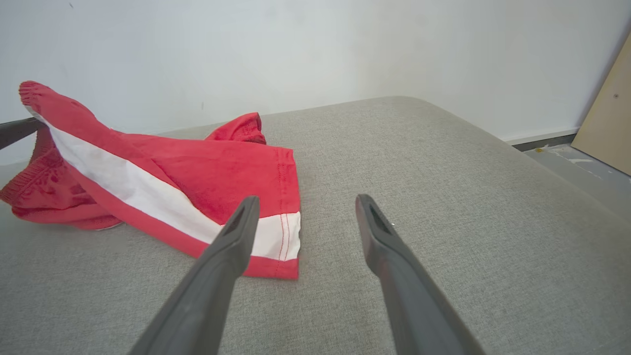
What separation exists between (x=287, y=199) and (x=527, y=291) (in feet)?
0.68

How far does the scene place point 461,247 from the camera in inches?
7.98

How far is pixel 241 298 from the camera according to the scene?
0.599 feet

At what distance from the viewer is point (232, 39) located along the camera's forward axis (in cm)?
53.7

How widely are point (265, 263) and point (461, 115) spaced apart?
79.6 centimetres

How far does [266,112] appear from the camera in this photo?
639 mm

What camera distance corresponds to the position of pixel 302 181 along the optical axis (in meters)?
0.27

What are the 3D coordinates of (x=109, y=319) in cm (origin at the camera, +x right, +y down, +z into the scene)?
(-15.9, 9.5, 17.6)

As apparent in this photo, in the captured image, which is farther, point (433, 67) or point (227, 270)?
point (433, 67)

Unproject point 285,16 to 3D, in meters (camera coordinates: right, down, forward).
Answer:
(-0.069, -0.404, 0.529)

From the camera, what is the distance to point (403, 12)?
560 millimetres

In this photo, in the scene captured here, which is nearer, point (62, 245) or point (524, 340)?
point (524, 340)

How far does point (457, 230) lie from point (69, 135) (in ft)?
1.18

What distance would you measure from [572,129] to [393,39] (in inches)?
31.55

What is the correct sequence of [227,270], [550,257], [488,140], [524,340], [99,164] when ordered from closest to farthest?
[227,270]
[524,340]
[550,257]
[99,164]
[488,140]

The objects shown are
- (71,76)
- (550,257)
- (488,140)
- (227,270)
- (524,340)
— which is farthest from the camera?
(71,76)

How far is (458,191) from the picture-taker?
0.25 m

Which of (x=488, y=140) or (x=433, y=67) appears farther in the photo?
(x=433, y=67)

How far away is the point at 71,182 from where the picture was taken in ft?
0.74

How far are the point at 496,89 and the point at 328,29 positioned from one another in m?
0.54

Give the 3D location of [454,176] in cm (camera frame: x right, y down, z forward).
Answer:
(15.6, -2.2, 26.7)

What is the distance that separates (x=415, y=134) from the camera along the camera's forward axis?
34.5 cm

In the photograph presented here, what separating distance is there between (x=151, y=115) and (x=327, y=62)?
0.46m
